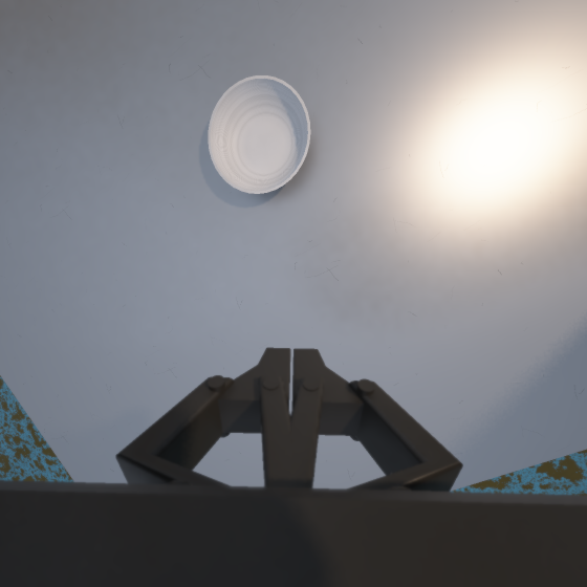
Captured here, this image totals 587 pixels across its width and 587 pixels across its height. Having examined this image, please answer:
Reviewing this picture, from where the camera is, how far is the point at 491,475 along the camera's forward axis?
0.35m

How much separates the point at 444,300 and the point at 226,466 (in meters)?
0.42

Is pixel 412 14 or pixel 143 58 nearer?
pixel 412 14

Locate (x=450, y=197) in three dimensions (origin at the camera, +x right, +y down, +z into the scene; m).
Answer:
(0.177, -0.109, 0.305)

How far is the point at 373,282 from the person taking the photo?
34.1cm

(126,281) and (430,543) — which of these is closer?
(430,543)

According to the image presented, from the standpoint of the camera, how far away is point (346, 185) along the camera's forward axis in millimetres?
327

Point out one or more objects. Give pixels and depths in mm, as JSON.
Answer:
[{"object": "bowl", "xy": [259, 134], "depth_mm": 335}]

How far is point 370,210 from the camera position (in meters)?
0.33

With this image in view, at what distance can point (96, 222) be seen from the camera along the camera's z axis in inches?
16.33

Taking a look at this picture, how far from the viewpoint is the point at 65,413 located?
1.663 feet

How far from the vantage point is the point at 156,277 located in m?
0.41

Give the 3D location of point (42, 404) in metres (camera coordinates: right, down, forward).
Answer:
(-0.481, 0.212, 0.516)

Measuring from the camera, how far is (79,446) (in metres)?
0.52

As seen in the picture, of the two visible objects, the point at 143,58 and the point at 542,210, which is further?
the point at 143,58

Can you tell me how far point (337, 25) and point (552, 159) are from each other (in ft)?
0.89

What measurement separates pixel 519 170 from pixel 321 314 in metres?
0.27

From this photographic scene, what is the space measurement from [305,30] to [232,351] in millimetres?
412
